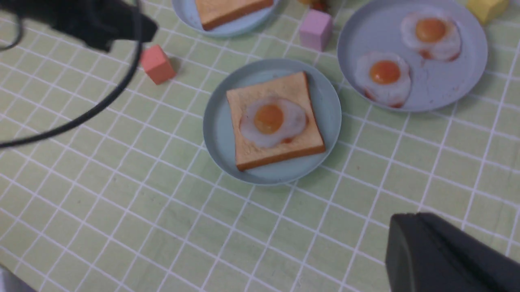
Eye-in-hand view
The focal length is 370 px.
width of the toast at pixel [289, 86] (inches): 4
